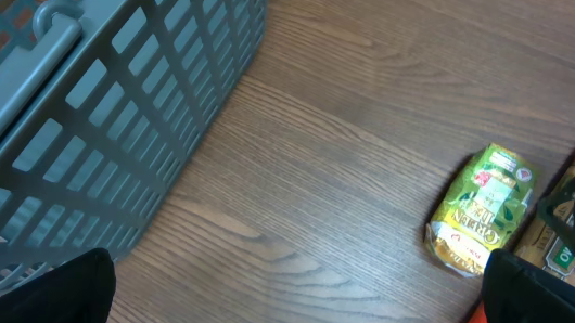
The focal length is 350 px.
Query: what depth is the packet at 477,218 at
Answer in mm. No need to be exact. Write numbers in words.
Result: three hundred forty-six millimetres
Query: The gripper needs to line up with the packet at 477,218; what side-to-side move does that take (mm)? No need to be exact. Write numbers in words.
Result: one hundred eighty-three millimetres right
